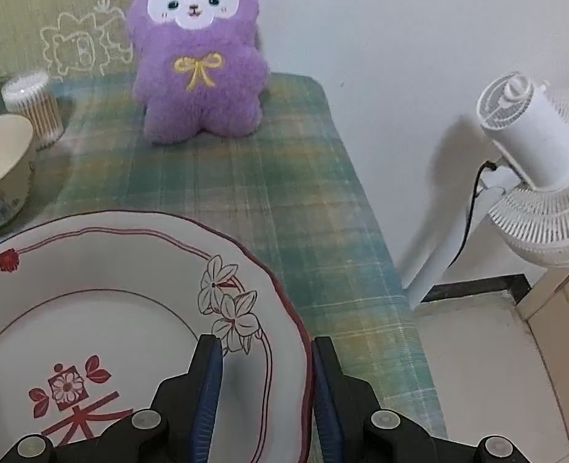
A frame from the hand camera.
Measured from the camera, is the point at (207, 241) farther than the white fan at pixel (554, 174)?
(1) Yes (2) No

(2)

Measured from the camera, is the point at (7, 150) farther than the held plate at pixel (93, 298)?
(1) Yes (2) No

(1)

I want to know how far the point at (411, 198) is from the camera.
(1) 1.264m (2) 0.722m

(2)

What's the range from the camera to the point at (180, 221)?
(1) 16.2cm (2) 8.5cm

(1)

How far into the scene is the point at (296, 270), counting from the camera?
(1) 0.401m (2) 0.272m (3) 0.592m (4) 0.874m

(2)

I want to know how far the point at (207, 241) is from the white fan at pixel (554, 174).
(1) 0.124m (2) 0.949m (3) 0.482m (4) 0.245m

(3)

